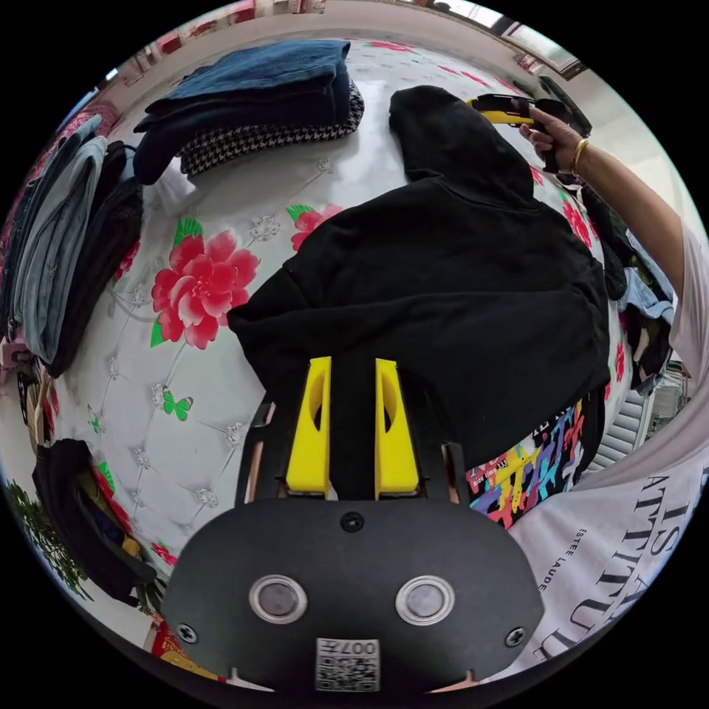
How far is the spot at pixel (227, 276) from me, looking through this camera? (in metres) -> ~0.255 m.
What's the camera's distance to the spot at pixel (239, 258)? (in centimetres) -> ~25.5 cm.
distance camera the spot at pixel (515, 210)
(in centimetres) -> ~25.9 cm.
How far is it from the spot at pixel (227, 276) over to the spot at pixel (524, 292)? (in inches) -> ~19.4 in.
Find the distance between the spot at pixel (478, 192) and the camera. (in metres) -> ~0.255 m.
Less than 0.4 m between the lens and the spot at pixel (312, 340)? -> Yes.
